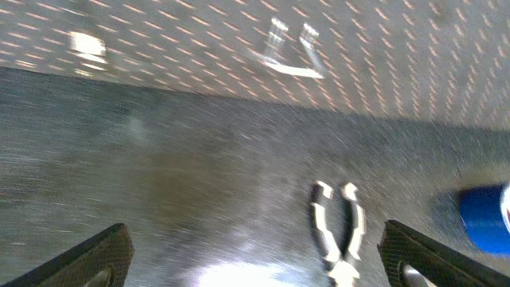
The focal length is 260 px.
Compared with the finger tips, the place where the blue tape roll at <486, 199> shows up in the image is higher.
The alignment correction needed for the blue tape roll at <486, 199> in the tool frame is 27.9 centimeters to the right and 12.7 centimeters down.
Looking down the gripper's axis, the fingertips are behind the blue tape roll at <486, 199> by 19.9 centimeters.
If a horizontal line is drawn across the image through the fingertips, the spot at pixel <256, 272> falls below it.
